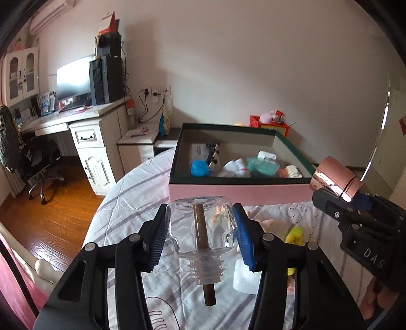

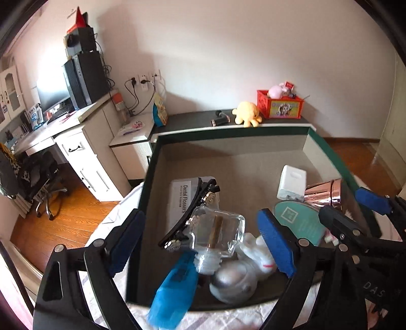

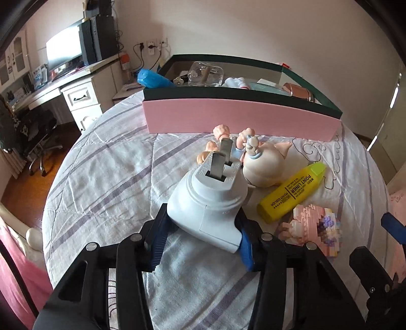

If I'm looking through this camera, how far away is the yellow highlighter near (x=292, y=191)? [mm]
The camera's distance to the yellow highlighter near (x=292, y=191) comes out to 120 millimetres.
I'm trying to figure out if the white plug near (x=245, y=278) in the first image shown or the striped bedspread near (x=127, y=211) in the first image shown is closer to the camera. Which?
Of the white plug near (x=245, y=278) in the first image shown and the striped bedspread near (x=127, y=211) in the first image shown, the shallower in depth is the white plug.
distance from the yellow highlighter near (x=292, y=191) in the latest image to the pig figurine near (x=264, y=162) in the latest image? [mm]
The direct distance between the yellow highlighter near (x=292, y=191) in the latest image and the pig figurine near (x=264, y=162) in the latest image works out to 40 millimetres.
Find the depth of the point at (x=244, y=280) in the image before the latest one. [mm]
Along the camera's viewing axis, the point at (x=244, y=280) in the image before the latest one is 99 millimetres out.
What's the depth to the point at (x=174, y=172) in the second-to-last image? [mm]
In camera coordinates, the point at (x=174, y=172) in the second-to-last image has a depth of 252 millimetres.
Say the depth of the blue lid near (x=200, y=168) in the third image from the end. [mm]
Relative to the camera, the blue lid near (x=200, y=168) in the third image from the end sits at a depth of 205 millimetres.
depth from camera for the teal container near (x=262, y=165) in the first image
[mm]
The z-distance from the camera to the teal container near (x=262, y=165) in the first image is 296 millimetres.
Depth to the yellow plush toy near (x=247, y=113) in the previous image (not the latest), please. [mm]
Along the camera's viewing axis, the yellow plush toy near (x=247, y=113) in the previous image (not the latest) is 927 millimetres out.
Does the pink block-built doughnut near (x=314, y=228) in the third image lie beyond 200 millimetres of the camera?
No.
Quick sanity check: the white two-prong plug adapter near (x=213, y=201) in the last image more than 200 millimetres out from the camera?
No.
